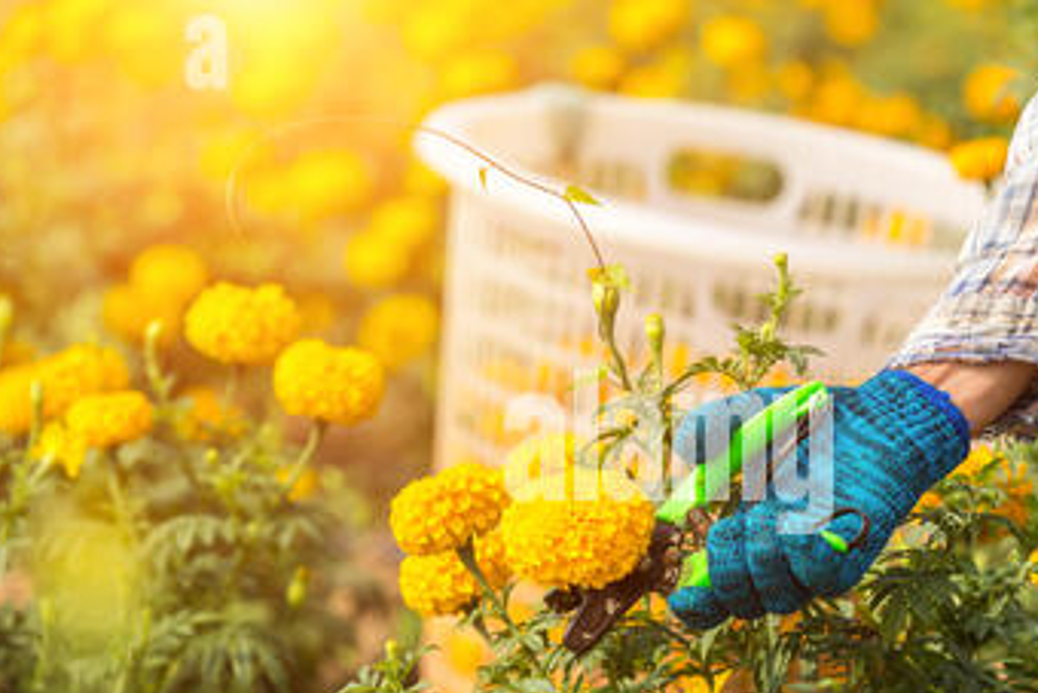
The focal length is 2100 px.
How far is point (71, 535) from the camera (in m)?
1.36
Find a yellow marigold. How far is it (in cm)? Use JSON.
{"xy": [578, 529], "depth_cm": 96.4}
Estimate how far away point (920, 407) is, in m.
1.01
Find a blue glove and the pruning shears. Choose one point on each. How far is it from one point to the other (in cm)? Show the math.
Blue glove: at (865, 496), depth ≈ 98.7 cm
Pruning shears: at (694, 520), depth ≈ 103.7 cm
Offset across the image ≈ 8.1 cm
Depth offset = 103.7 − 98.7 = 5.0 cm
Distance = √(offset across the image² + depth offset²) = √(8.1² + 5.0²) = 9.5 cm
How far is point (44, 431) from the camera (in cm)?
132.1
